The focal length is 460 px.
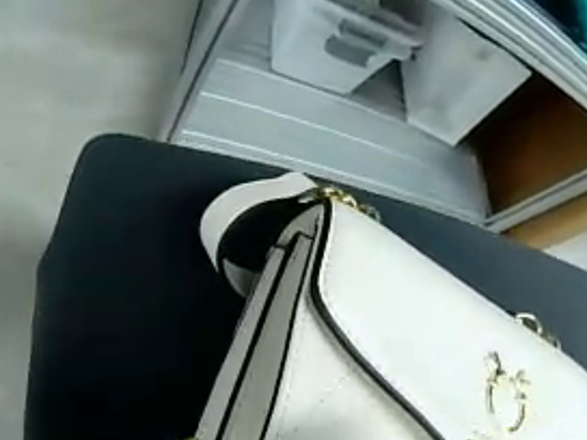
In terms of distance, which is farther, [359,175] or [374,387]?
[359,175]

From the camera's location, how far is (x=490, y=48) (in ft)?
3.48

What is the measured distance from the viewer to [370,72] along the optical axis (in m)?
1.12

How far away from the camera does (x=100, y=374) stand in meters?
0.15

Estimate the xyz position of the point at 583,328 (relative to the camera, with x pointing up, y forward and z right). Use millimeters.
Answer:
(-81, 306, 233)

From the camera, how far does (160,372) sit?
16.6 centimetres

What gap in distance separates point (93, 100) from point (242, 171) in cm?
101.6

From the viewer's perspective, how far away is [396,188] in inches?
47.71

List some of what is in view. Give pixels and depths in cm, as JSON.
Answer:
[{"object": "handbag", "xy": [387, 402], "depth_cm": 13.0}]

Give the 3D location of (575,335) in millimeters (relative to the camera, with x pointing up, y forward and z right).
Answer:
(-83, 297, 218)

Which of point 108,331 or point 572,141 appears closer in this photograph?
point 108,331

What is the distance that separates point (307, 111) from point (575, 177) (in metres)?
0.74

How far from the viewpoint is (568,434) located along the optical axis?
0.17 m

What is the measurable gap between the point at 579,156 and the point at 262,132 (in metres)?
0.84

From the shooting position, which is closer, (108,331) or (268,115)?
(108,331)

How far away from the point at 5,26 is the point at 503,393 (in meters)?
1.42

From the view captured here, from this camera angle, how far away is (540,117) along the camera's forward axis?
4.118 feet

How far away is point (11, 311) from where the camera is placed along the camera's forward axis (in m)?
0.80
